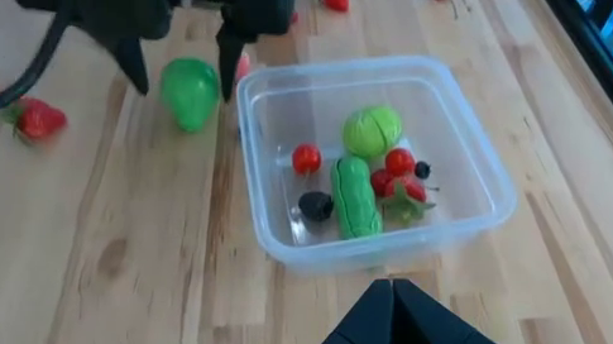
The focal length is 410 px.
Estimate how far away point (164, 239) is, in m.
0.308
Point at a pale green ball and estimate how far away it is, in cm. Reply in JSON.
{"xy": [372, 128], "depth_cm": 33.4}
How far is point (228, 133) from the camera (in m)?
0.370
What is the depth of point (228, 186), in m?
0.338
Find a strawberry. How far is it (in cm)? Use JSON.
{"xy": [36, 118], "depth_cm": 33.5}
